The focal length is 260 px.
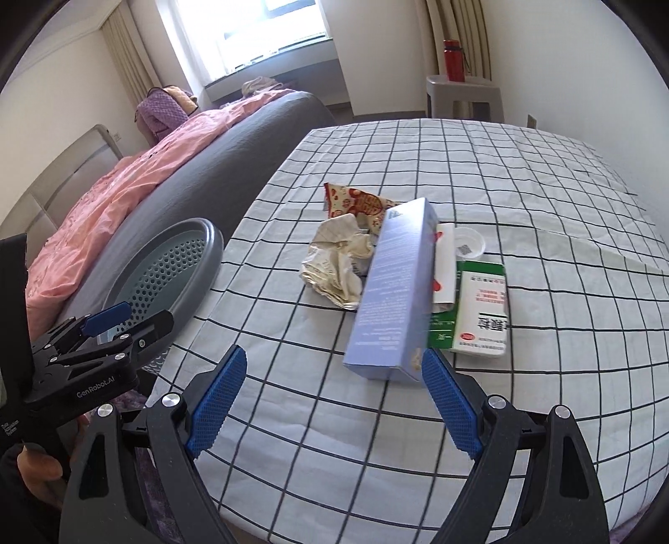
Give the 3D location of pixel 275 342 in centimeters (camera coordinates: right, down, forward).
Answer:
(-5.2, 5.4, 21.5)

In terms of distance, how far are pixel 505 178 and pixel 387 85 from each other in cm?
176.6

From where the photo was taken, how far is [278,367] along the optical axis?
0.652ft

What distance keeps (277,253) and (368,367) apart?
0.183 m

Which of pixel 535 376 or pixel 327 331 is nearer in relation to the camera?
pixel 535 376

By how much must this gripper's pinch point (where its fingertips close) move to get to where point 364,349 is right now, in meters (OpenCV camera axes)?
(0.018, 0.007, 0.028)

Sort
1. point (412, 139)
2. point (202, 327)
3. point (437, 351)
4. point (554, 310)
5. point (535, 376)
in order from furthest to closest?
point (412, 139), point (202, 327), point (554, 310), point (535, 376), point (437, 351)

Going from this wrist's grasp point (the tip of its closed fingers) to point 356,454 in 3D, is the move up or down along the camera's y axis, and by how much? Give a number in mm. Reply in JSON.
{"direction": "down", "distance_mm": 79}

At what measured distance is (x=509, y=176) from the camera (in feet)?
0.923

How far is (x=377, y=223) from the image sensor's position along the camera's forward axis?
256 millimetres

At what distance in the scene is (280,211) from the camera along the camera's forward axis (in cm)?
33.4

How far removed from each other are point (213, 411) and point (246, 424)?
4.67 inches

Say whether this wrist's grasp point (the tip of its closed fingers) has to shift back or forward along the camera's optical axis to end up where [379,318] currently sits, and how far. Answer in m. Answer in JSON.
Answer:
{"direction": "forward", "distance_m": 0.035}

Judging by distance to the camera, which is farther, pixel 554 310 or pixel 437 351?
pixel 554 310

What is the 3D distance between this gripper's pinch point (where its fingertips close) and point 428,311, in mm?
72

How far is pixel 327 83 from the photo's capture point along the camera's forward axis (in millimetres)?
1829

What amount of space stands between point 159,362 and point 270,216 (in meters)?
0.240

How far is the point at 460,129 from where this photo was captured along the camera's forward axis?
0.402 metres

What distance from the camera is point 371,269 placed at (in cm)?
20.0

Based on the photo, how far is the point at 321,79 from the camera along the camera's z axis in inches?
70.77

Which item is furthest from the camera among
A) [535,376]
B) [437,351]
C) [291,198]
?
[291,198]

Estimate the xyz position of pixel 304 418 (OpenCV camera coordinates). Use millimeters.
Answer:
(-22, 100, 168)

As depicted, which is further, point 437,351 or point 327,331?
point 327,331

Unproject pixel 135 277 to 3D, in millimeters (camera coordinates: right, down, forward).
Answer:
(-375, -5, 376)

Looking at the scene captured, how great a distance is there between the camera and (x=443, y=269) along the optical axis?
17.6 centimetres

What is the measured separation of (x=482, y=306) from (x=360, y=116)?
204.4 centimetres

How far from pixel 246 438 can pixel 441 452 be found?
0.141 metres
